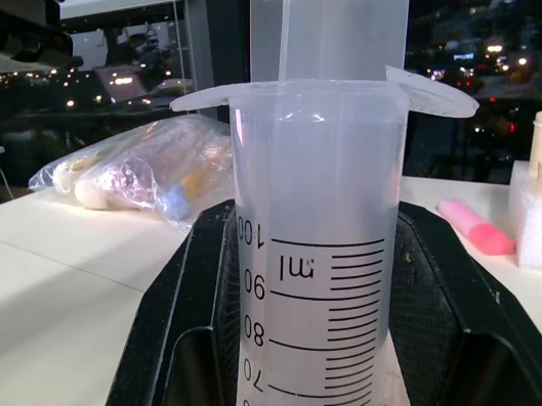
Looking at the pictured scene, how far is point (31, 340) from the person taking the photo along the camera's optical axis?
301 mm

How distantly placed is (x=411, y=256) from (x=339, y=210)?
0.016 meters

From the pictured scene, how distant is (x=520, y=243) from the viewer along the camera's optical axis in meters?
0.349

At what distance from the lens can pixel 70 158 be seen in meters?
0.534

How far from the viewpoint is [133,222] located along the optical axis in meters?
0.517

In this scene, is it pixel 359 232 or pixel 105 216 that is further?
pixel 105 216

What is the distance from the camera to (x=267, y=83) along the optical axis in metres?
0.075

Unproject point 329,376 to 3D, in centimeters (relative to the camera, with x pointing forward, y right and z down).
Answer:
(8.0, 1.1, 3.4)

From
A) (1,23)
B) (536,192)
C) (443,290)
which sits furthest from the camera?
(536,192)

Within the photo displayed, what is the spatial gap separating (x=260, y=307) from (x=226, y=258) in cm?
1.4

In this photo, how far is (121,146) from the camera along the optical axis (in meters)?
0.501

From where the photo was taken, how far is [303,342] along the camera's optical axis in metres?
0.078

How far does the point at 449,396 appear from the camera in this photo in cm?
6.3

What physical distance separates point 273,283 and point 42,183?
0.625 meters

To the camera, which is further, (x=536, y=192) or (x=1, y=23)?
(x=536, y=192)

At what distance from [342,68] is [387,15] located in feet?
0.046

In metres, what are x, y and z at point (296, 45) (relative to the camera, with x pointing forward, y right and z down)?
(0.077, 0.005, -0.030)
